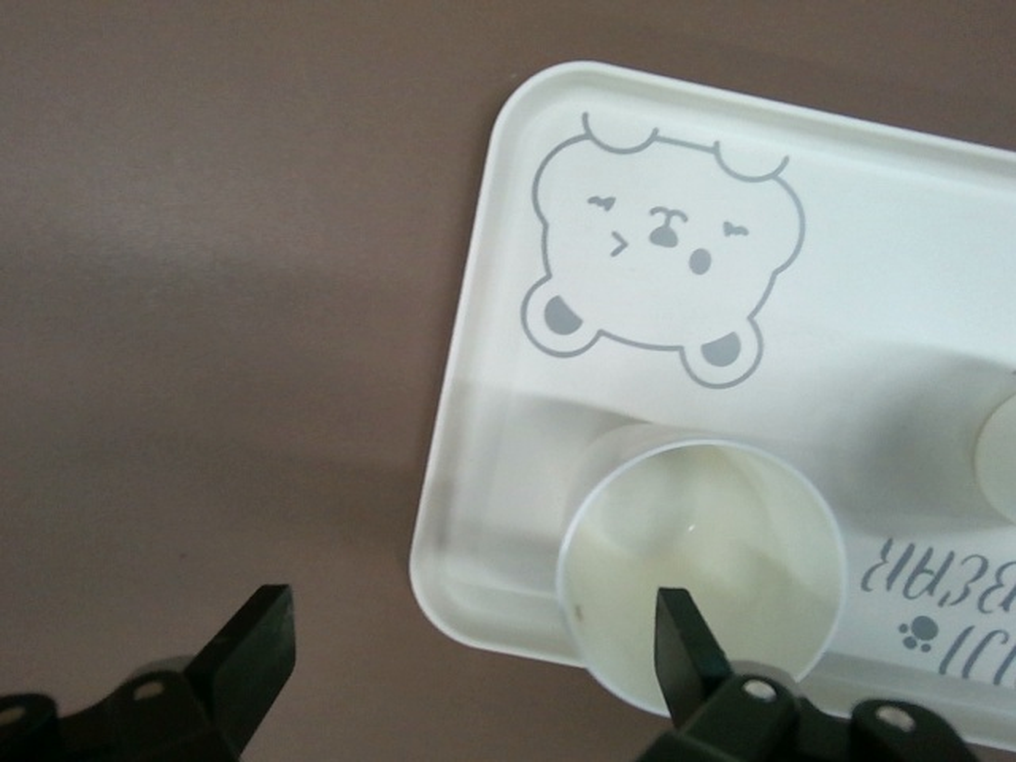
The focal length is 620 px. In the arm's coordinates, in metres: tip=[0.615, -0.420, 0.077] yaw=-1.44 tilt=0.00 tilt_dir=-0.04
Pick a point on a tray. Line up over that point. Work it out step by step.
Tray: at (837, 334)
Where the gripper would land: (487, 529)
Error right in the image ~ 0.137 m
Error up in the image ~ 0.074 m
Image right, in the arm's axes = (cos(yaw), sin(yaw)) = (cos(-1.44), sin(-1.44)) = (0.130, -0.991)
Image up, in the arm's axes = (-sin(yaw), cos(yaw)) = (0.991, 0.130)
Move = error right * image right + error up * image up = 0.137 * (0.130, -0.991) + 0.074 * (0.991, 0.130) = (0.091, -0.126) m
New position = tip + move = (0.615, -0.420) + (0.091, -0.126) = (0.706, -0.546) m
Length of the move = sqrt(0.091**2 + (-0.126)**2) = 0.155 m
Already lined up (within 0.02 m)? 0.155 >= 0.02, so no
